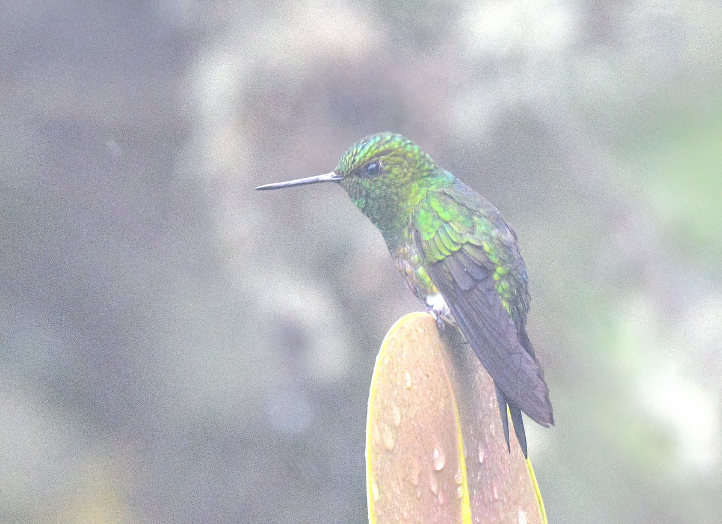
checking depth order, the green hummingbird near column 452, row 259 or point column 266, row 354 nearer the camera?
the green hummingbird near column 452, row 259
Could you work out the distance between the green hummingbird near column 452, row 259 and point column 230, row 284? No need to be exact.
78 mm
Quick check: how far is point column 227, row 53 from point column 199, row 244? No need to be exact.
53 mm
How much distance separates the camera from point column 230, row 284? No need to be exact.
273 mm
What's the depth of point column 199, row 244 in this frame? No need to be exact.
270 mm
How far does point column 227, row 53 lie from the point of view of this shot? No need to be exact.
278 mm
